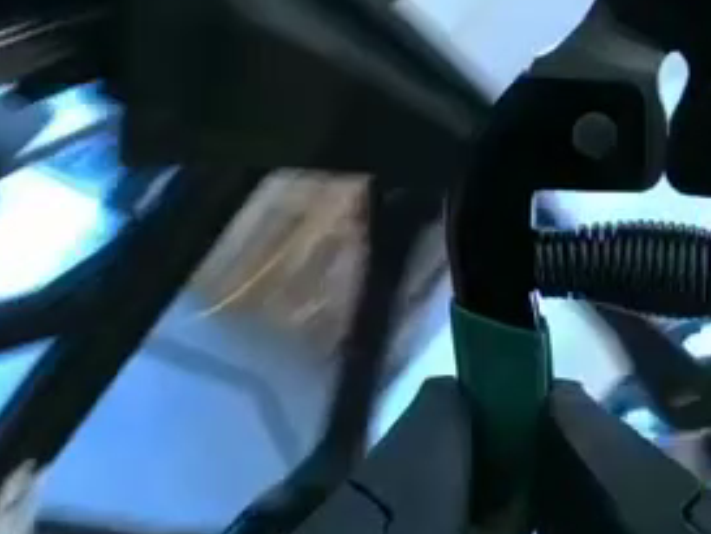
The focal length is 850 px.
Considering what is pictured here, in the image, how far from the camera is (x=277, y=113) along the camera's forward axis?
190mm

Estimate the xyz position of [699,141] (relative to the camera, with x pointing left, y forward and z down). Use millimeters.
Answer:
(-40, 94, -14)

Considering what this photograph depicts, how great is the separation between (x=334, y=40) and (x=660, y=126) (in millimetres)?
115

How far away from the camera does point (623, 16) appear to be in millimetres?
94

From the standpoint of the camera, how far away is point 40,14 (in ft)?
0.510

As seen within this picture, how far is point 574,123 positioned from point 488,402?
3.4 cm

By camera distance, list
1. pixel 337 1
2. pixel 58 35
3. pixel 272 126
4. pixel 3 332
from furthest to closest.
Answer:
pixel 3 332
pixel 337 1
pixel 272 126
pixel 58 35

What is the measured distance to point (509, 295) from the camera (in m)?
0.098

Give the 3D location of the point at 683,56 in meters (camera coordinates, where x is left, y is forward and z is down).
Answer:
(-0.038, 0.094, -0.024)

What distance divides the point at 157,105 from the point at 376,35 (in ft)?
0.217

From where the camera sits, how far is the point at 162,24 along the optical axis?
0.175 meters

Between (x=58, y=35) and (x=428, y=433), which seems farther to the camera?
(x=58, y=35)

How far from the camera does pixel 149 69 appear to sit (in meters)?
0.177

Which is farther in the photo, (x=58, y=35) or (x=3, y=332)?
(x=3, y=332)

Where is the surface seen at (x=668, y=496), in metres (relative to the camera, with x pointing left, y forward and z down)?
(-0.027, 0.070, 0.020)

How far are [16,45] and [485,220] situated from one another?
97 millimetres

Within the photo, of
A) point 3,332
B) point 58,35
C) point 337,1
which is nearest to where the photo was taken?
point 58,35

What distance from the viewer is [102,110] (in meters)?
0.177

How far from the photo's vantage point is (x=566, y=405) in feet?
0.311

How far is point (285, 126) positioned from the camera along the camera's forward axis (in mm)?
192

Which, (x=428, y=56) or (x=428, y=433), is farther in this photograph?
(x=428, y=56)

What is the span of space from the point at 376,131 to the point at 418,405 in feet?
0.360

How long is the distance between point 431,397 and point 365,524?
0.104 ft
